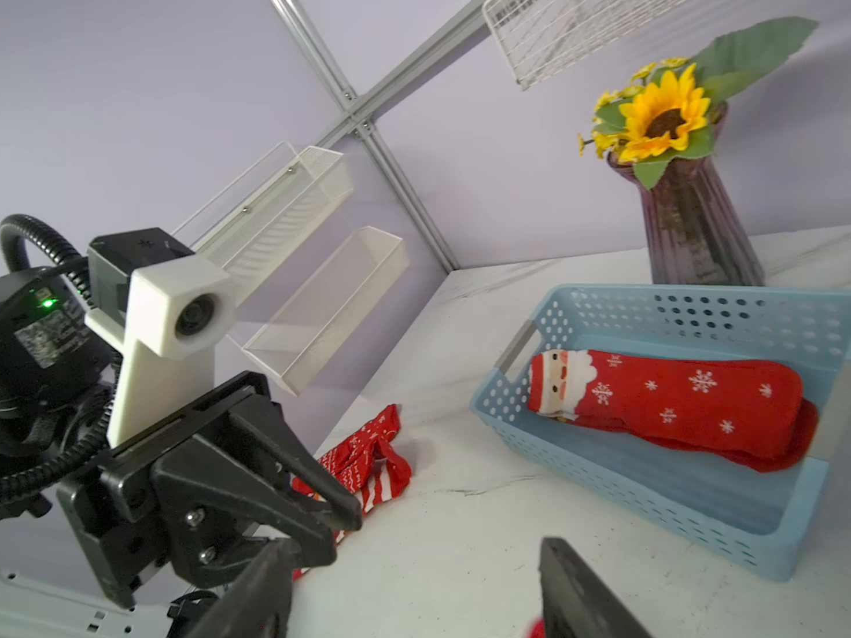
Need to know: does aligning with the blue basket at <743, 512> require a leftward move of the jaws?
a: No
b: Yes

a

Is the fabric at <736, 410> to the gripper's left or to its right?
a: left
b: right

b

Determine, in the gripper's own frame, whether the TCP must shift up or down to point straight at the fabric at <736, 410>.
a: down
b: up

a

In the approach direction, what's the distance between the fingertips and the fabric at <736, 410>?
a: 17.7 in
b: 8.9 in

b

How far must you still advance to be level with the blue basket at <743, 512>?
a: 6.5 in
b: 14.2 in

a

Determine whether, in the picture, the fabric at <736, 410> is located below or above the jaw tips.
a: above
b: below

a

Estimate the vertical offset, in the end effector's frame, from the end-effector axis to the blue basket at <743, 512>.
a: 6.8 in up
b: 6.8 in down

b

